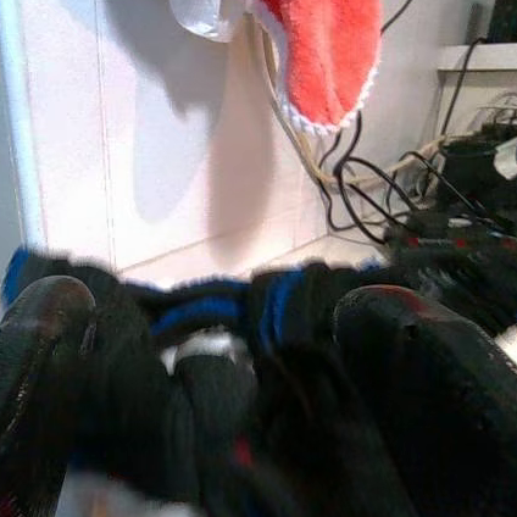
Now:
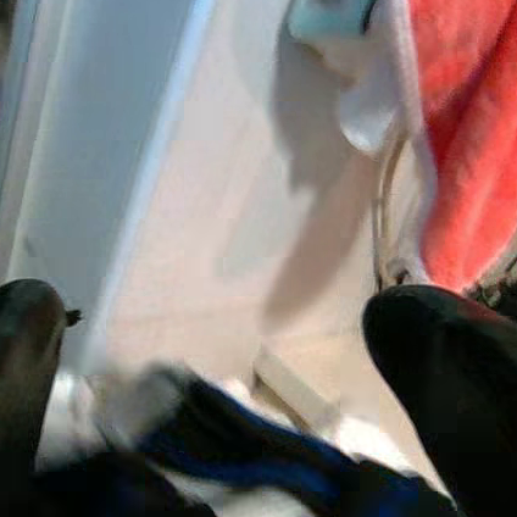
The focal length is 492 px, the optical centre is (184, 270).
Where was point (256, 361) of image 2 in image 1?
hidden
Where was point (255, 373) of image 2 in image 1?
hidden
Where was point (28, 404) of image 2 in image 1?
on the gripper
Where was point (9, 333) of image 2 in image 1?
on the gripper
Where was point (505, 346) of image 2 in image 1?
on the gripper
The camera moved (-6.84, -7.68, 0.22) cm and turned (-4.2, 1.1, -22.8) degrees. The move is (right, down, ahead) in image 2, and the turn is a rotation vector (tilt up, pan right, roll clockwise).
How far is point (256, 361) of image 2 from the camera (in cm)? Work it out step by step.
Match in image 1: hidden, so can't triangulate
Depth by eye ~ 53.5 cm
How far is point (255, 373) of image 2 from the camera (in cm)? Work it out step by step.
Match in image 1: hidden, so can't triangulate
Depth by eye ~ 52.5 cm
